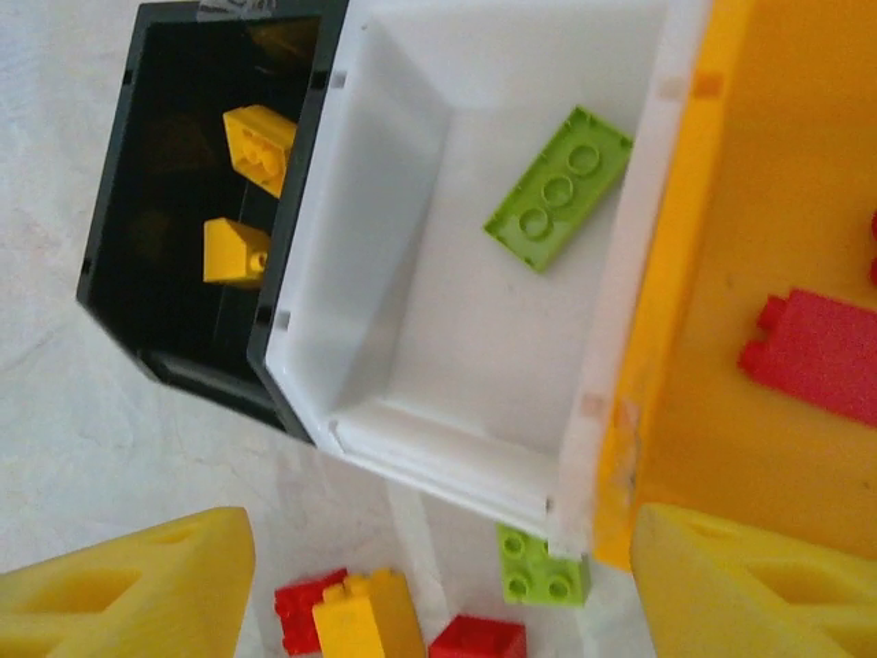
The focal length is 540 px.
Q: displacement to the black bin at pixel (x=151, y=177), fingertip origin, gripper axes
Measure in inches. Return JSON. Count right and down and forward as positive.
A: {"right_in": -5.5, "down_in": -1.0, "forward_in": 7.8}
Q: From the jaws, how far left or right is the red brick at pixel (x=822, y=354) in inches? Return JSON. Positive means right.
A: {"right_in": 4.5}
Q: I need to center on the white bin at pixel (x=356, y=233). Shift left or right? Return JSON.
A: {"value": "left"}
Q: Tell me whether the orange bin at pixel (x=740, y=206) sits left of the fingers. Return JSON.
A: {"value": false}
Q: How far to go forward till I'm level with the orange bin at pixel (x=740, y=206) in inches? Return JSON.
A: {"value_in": 5.3}
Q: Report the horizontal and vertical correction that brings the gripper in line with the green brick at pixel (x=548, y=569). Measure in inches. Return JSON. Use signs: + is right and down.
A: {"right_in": 1.7, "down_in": 4.0}
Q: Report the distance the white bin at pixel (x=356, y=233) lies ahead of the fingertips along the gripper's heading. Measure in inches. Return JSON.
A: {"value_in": 5.5}
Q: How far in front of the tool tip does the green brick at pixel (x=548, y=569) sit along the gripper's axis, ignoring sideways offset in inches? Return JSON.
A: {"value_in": 3.0}
